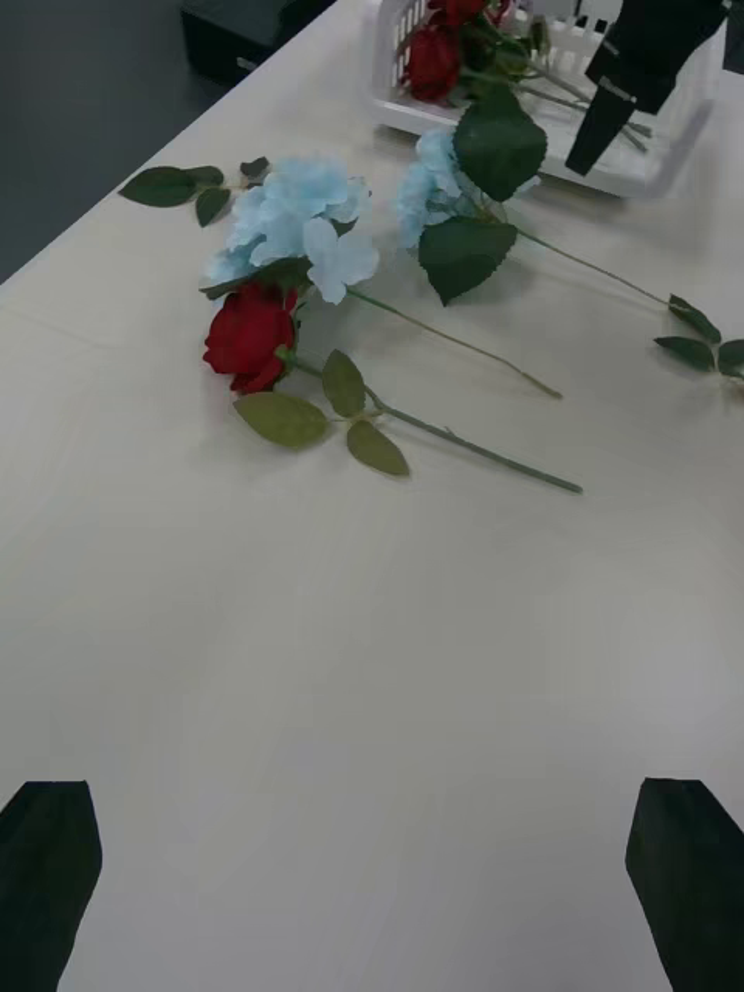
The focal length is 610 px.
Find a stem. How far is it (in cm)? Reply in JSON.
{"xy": [554, 394], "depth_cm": 52.2}
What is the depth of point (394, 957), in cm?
31.0
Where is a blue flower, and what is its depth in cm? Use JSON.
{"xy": [334, 264], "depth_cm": 45.0}
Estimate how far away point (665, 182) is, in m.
0.634
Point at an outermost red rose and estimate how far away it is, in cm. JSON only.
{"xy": [247, 335], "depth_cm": 43.6}
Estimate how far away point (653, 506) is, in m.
0.471
